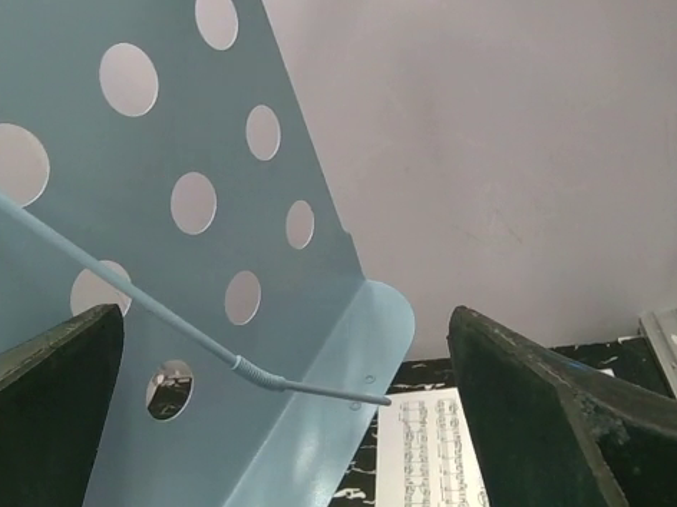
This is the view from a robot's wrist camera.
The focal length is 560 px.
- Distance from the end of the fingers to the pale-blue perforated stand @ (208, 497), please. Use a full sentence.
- From the fingertips, the distance to the pale-blue perforated stand @ (208, 497) comes to 8.0 centimeters.
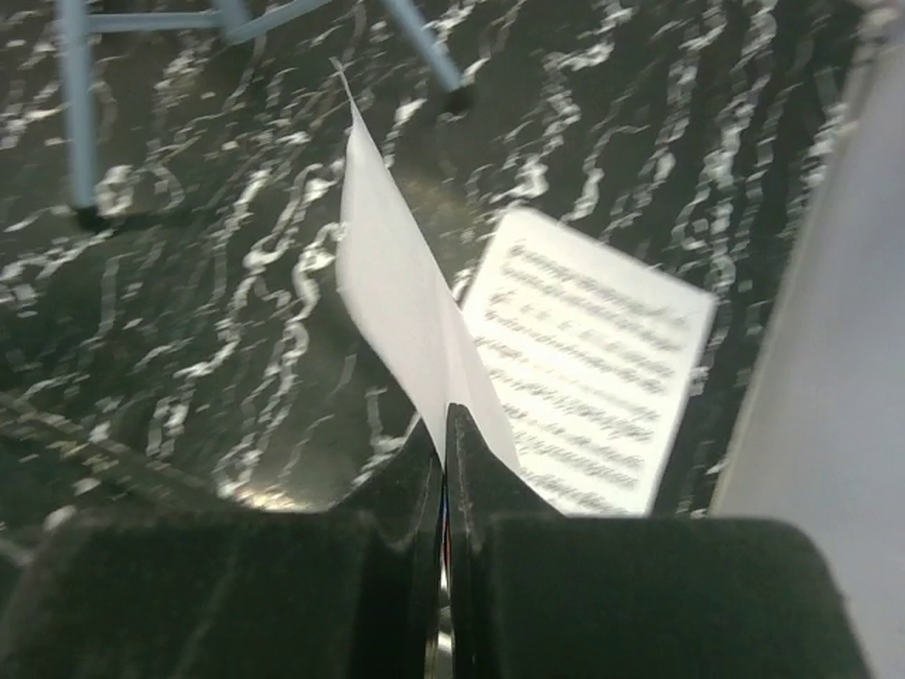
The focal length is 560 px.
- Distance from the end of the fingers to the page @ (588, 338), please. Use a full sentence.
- From the fingertips, the distance to the page @ (588, 338) comes to 35.5 centimeters.
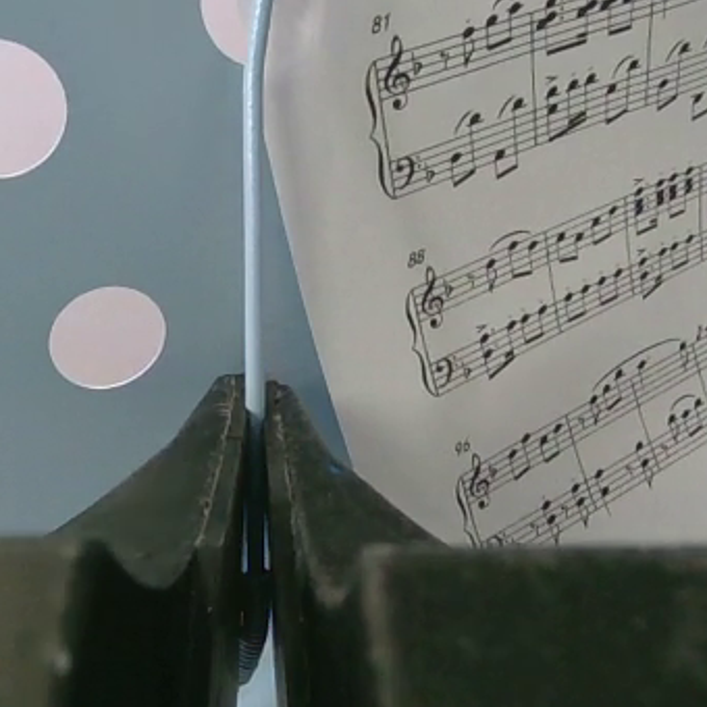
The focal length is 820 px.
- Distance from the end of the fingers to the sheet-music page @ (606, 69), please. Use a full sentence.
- From the fingertips, the distance to the sheet-music page @ (606, 69) comes to 9.2 centimeters.
